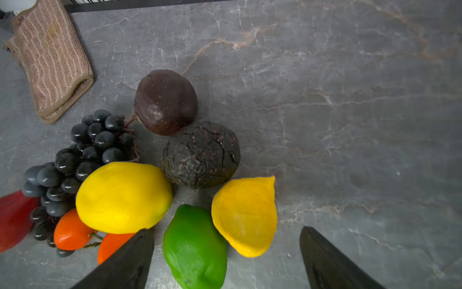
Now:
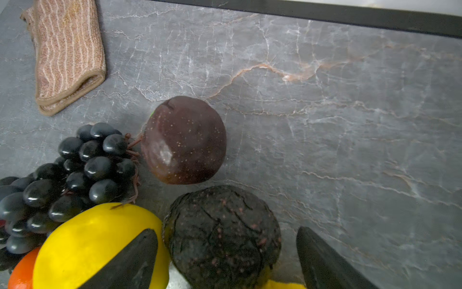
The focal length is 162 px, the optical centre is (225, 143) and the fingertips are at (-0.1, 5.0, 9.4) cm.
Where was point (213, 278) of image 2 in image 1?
[195, 168]
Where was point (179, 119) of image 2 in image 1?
[156, 81]
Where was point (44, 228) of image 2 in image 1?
[74, 189]
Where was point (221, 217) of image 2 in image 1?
[194, 131]
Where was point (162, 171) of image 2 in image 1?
[152, 120]
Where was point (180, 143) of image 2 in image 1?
[160, 96]
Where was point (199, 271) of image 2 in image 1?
[186, 166]
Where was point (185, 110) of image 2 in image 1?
[159, 75]
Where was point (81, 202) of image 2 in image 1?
[98, 166]
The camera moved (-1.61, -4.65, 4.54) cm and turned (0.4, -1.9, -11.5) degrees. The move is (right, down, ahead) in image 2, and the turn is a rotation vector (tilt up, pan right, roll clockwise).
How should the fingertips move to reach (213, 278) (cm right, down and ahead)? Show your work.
In image 1: (195, 168)
Lens distortion: small
Without the rotation = (195, 168) rotated by (-0.4, 1.9, 11.5) degrees = (196, 163)
Parallax in y = 163 - 278 = -115 px
Pixels from centre = 163 - 143 = 20 px
Depth = (focal length * move down - pixels from centre * move ahead) / parallax = (162 * (-4.65) - 20 * 4.54) / (-115) = (-753.3 - 90.8) / (-115) = -844.1 / (-115) = 7.3 cm
Right of the camera ~ -0.6 cm
Down from the camera ~ 5.8 cm
From the fingertips = (right, down, depth) - fingertips = (-0.6, 5.8, 7.3) - (-0.1, 5.0, 9.4) = (-0.5, 0.8, -2.1) cm
Between the fingers? yes
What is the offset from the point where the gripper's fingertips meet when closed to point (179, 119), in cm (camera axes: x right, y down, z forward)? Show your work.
In image 1: (156, 81)
Lens distortion: small, but non-square pixels can throw off triangulation
Estimated depth ~ 9.7 cm
Right of the camera = (x - centre x) * depth / focal length = (179 - 225) * 9.7 / 162 = -2.8 cm
Down from the camera = (y - centre y) * depth / focal length = (119 - 143) * 9.7 / 162 = -1.4 cm
From the fingertips = (right, down, depth) - fingertips = (-2.8, -1.4, 9.7) - (-0.1, 5.0, 9.4) = (-2.7, -6.4, 0.3) cm
Between the fingers? no
